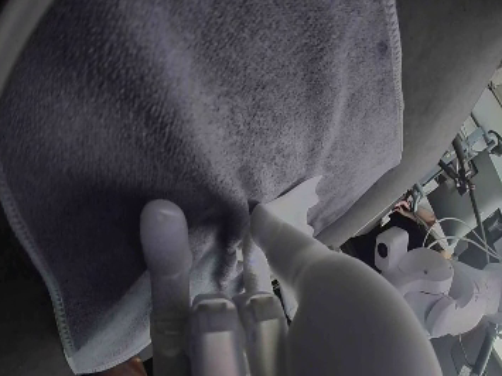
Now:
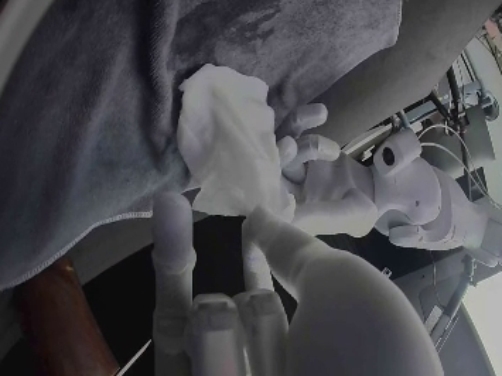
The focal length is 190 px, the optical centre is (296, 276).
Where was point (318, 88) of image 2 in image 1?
[340, 212]
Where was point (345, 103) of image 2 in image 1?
[362, 205]
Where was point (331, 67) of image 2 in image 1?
[349, 197]
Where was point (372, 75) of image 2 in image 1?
[383, 183]
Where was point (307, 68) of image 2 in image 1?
[330, 206]
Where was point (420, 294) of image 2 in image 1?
[451, 351]
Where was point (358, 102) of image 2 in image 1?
[373, 202]
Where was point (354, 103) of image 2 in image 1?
[369, 204]
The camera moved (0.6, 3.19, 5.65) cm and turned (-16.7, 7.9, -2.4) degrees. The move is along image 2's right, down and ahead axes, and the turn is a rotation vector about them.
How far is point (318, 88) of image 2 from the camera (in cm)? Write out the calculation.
Match in image 1: (340, 212)
Lens distortion: too large to triangulate
Estimated depth ≈ 18.2 cm
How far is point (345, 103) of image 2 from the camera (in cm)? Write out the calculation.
Match in image 1: (362, 205)
Lens distortion: too large to triangulate
Estimated depth ≈ 27.0 cm
